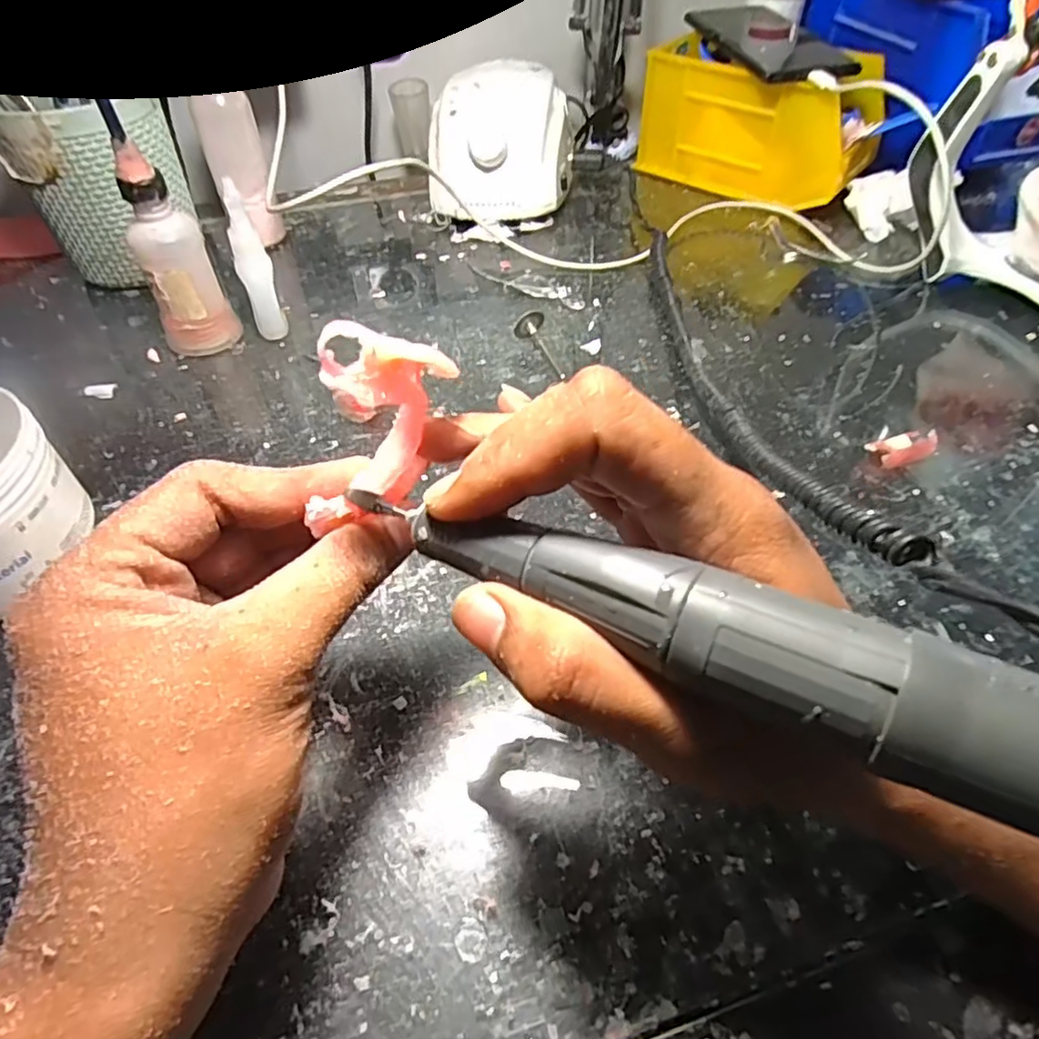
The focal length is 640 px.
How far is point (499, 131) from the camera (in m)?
0.454
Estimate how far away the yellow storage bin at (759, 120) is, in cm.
51.7
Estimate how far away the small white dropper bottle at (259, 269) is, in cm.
37.1
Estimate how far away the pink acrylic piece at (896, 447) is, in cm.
32.7
